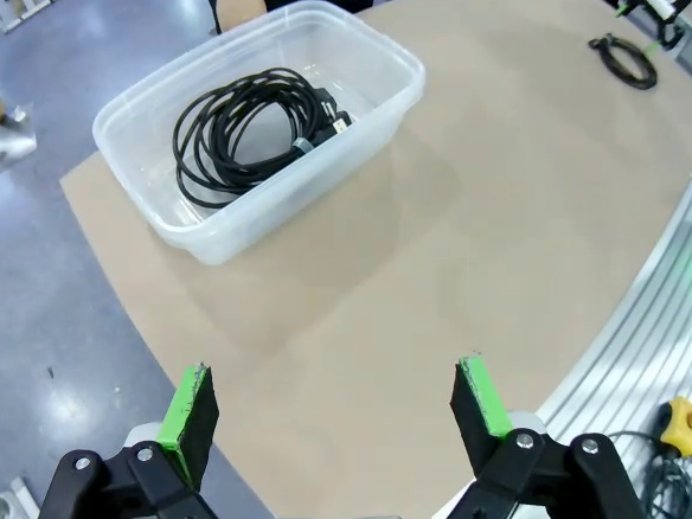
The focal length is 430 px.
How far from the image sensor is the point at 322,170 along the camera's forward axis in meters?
0.411

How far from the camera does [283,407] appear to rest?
1.308ft

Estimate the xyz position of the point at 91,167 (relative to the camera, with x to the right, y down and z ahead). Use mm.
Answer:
(-337, -123, 494)

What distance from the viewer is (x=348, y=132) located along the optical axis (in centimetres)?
40.1

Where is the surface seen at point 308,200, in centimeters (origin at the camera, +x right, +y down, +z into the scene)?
(-4.2, -6.7, 48.5)

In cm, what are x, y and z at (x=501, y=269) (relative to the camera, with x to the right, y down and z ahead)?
(18.0, 1.1, 47.5)

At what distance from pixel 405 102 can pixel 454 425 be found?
0.335 meters

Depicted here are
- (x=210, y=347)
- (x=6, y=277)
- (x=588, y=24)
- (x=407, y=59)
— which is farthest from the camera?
(x=6, y=277)

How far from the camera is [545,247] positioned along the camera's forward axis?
0.493 metres

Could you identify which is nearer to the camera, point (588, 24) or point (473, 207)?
point (473, 207)

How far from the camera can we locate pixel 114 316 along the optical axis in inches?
50.70

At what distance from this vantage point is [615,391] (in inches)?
22.39

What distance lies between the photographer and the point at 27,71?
69.63 inches

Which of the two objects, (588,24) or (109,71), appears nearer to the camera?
(588,24)

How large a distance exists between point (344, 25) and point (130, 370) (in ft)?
3.929

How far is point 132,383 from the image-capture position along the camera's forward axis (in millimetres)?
1206

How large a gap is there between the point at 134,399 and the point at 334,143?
116.1 centimetres

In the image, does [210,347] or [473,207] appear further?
[473,207]

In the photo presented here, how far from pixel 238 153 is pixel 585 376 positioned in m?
0.593

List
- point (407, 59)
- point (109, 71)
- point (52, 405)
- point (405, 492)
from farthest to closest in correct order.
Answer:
point (109, 71), point (52, 405), point (407, 59), point (405, 492)

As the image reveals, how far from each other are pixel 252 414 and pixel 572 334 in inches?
14.39

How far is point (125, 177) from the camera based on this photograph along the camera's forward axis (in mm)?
353

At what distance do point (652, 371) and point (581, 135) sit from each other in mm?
413
